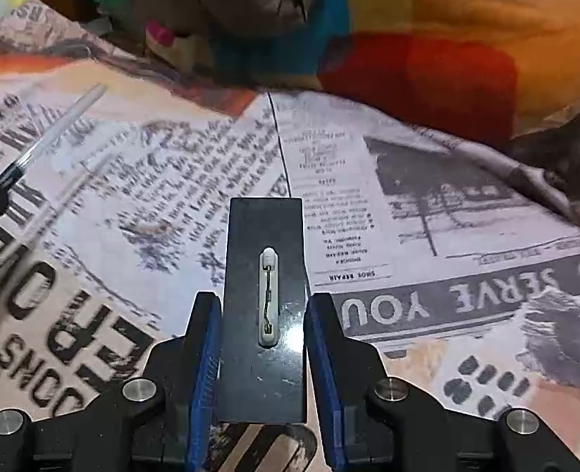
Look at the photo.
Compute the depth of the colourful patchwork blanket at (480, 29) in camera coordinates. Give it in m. Roughly 0.284 meters from the viewpoint.
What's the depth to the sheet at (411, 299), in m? Around 0.213 meters.
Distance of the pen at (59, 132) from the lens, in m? Its depth is about 0.322 meters.
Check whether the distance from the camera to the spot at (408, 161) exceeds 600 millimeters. no
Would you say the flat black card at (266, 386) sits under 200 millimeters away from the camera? yes
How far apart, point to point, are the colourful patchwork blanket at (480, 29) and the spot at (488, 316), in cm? I'd say 21.8 centimeters.
